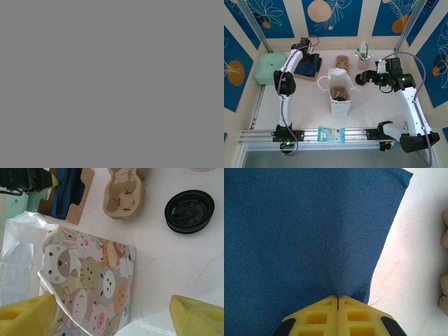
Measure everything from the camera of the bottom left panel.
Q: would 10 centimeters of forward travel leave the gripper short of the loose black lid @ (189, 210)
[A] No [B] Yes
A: B
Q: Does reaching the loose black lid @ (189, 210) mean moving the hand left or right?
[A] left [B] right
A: B
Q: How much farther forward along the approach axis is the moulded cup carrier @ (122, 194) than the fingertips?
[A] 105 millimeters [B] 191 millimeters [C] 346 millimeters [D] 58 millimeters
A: C
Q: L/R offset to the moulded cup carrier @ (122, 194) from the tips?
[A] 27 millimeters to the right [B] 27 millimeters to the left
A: A
